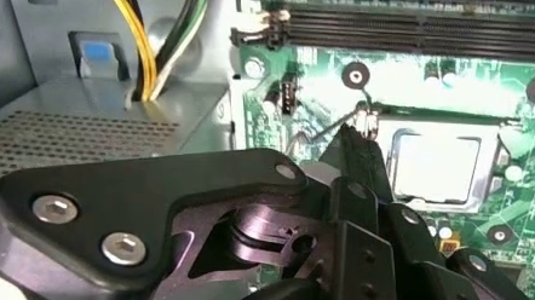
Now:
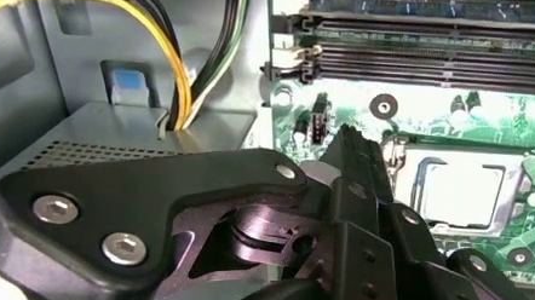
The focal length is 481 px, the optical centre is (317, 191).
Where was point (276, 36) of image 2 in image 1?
[243, 2]
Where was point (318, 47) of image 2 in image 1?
[286, 13]
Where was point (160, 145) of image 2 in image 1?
[126, 115]
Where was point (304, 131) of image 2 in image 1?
[274, 101]
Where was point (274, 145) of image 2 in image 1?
[246, 119]
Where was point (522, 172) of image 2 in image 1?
[498, 144]
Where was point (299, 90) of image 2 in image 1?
[267, 57]
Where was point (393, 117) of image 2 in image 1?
[366, 87]
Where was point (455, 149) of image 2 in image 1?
[430, 120]
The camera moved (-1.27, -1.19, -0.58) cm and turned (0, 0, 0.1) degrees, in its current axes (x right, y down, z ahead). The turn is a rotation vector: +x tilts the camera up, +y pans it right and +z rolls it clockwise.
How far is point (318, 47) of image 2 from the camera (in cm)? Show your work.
Match in image 1: (286, 13)
Lens distortion: small
Without the rotation = (286, 13) rotated by (0, 0, -0.1) degrees = (286, 13)
Parallax in y = 13 - 47 = -34 px
Pixels from centre = 13 - 191 = -178 px
Depth = (focal length × move down - pixels from centre × move ahead) / parallax = (481 × (-1.19) - (-178) × (-0.58)) / (-34) = (-572.39 - 103.24) / (-34) = -675.63 / (-34) = 19.9 cm
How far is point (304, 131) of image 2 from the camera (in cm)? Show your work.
Match in image 1: (274, 101)
Lens distortion: small
Without the rotation = (274, 101) rotated by (0, 0, -0.1) degrees = (274, 101)
Parallax in x = 274 - 304 = -30 px
Pixels from centre = 274 - 317 = -43 px
Depth = (focal length × move right - pixels from centre × move ahead) / parallax = (481 × (-1.27) - (-43) × (-0.58)) / (-30) = (-610.87 - 24.94) / (-30) = -635.81 / (-30) = 21.2 cm
